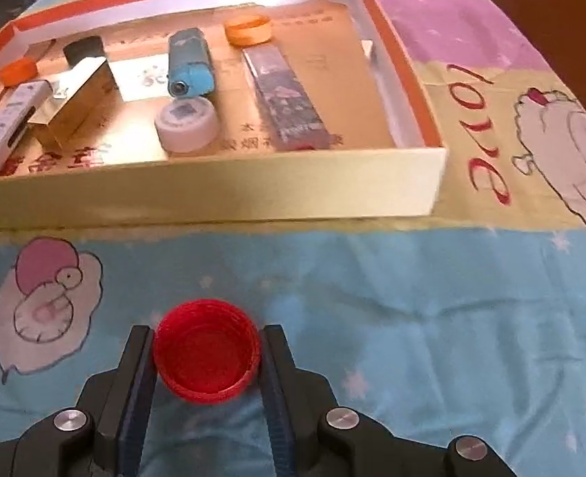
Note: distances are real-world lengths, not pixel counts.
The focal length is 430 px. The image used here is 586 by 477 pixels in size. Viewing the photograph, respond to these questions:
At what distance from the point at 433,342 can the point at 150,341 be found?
86 millimetres

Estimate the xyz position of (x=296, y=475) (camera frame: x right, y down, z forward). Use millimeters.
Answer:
(2, 43, 69)

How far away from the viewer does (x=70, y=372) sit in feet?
0.41

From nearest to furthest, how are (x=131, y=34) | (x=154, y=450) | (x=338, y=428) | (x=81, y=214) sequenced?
(x=338, y=428) < (x=154, y=450) < (x=81, y=214) < (x=131, y=34)

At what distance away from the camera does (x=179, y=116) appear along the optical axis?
0.19 meters

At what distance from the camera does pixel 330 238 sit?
0.16m

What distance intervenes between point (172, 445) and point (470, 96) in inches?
8.58

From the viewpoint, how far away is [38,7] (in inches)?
16.32

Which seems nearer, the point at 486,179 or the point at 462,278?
the point at 462,278

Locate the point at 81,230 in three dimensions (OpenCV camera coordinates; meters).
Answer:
(-0.088, -0.003, 0.163)

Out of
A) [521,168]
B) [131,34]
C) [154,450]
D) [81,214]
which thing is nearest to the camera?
[154,450]

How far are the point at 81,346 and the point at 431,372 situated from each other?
11.5cm

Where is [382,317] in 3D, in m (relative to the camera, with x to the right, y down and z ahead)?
(0.030, 0.025, 0.136)

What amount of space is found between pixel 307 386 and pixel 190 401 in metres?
0.04

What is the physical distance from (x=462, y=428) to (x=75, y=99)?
9.18 inches

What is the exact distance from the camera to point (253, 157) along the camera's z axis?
0.451 ft

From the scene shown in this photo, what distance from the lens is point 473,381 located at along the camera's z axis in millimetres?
120

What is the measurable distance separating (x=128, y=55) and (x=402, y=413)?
0.26 metres

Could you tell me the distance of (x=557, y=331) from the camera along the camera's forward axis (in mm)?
128

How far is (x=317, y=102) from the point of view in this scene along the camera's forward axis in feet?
0.68

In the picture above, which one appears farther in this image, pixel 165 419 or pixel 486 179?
pixel 486 179

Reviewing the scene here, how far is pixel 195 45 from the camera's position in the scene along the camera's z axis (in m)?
0.21

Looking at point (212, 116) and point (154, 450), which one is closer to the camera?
point (154, 450)
